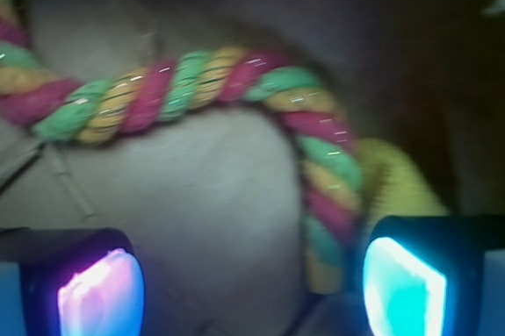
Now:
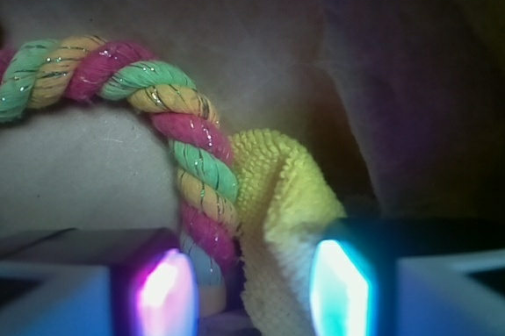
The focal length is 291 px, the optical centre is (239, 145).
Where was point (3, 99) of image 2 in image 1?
[172, 102]
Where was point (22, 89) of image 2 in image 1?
[188, 93]
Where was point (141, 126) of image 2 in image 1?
[270, 125]
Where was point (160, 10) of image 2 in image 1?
[290, 23]
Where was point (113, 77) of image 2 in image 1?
[258, 82]
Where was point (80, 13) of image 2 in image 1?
[217, 28]
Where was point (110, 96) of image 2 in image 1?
[252, 99]
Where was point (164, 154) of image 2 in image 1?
[289, 150]
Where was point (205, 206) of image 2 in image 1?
[336, 194]
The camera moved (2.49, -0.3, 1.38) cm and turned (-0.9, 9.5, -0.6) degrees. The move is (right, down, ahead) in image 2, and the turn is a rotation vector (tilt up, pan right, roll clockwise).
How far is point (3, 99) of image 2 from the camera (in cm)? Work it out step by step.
Match in image 1: (172, 102)
Lens distortion: too large to triangulate
Depth by eye ~ 6.8 cm
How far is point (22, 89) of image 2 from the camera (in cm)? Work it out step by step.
Match in image 1: (188, 93)
Lens distortion: too large to triangulate
Depth by eye ~ 6.9 cm
